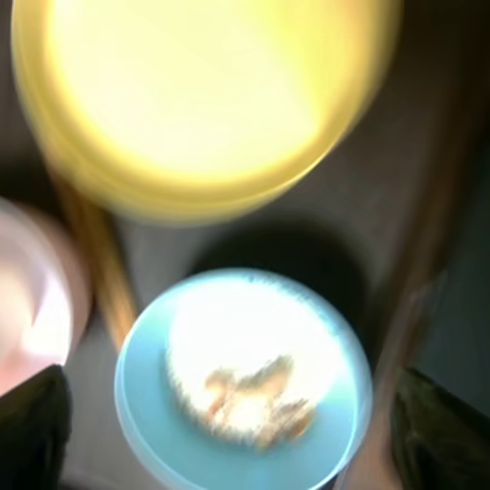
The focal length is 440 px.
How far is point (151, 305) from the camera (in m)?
0.247
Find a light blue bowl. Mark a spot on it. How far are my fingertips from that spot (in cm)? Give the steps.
Where the fingertips would meet: at (225, 405), depth ≈ 9.5 cm
Light blue bowl: at (195, 462), depth ≈ 25.2 cm
Ahead = object depth − fingertip depth = 25.2 − 9.5 = 15.7 cm
Right of the fingertips ≈ -1.7 cm
Down from the fingertips ≈ 9.1 cm
Straight-line distance = √(ahead² + right² + down²) = √(15.7² + (-1.7)² + 9.1²) = 18.2 cm
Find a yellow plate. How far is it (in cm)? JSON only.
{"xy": [195, 97], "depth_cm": 23.6}
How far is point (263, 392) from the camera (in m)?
0.257
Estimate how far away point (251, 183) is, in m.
0.232
